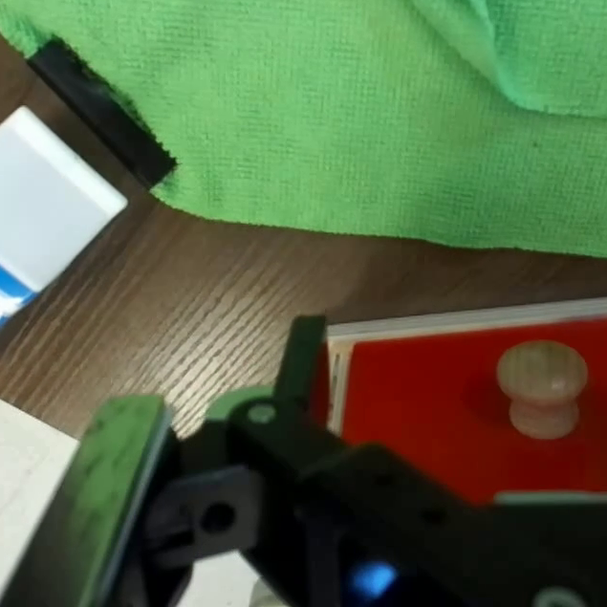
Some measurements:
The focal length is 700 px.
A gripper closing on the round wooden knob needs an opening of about 2.1 cm.
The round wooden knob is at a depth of 18.4 cm.
